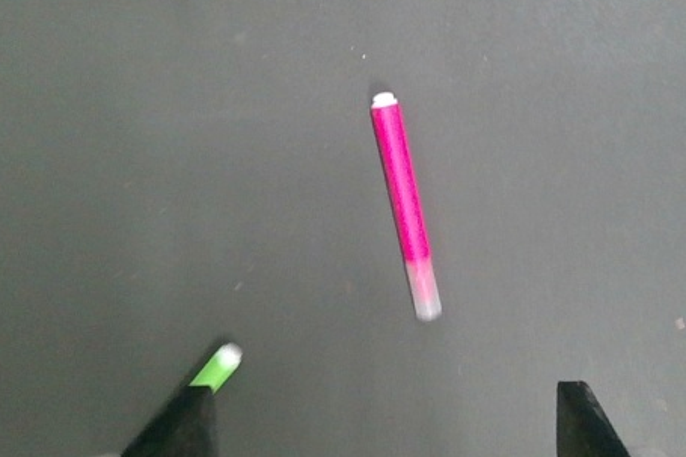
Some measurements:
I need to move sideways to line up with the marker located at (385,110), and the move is 1.3 centimetres to the left.
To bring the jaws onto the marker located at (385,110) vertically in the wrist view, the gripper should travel 9.8 centimetres up.
